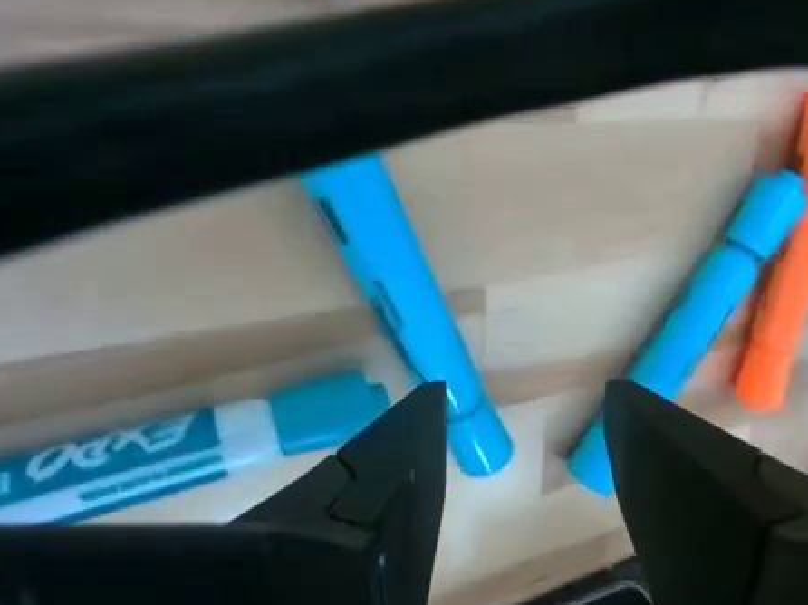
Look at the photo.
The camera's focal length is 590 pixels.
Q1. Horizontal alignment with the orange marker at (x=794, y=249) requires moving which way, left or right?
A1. Right

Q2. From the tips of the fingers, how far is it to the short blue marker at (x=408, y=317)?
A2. ~44 mm

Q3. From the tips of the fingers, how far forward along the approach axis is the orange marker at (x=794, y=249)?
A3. ~100 mm

